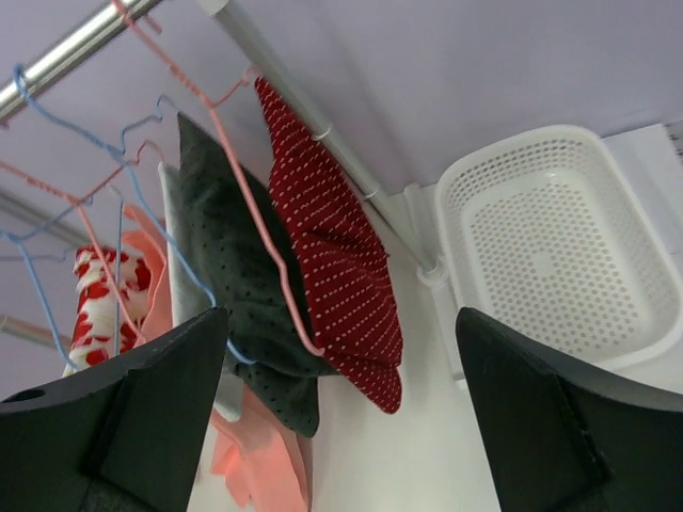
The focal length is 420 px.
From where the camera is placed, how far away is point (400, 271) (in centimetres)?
71.8

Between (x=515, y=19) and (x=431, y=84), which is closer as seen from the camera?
(x=515, y=19)

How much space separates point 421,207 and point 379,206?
0.842ft

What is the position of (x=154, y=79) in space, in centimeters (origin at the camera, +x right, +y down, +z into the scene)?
(-27.0, -25.6, 58.4)

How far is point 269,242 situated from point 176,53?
1.020 feet

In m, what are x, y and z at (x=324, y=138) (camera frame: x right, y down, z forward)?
(-0.020, -0.118, 0.403)

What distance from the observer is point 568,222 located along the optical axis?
615 mm

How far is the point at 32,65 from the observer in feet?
1.006

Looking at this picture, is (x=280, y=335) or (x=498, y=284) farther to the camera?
(x=498, y=284)

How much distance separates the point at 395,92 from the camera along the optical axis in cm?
59.2

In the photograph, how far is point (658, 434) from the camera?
54 mm

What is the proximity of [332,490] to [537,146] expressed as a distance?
0.592m

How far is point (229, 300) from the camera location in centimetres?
42.6

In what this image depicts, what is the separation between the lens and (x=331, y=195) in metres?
0.462

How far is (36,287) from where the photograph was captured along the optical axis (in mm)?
851

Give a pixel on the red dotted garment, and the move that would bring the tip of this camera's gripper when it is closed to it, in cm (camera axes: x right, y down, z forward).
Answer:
[332,268], offset (-1.1, -1.2, 24.8)

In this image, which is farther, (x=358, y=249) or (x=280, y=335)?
(x=358, y=249)

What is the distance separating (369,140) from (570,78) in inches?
11.59
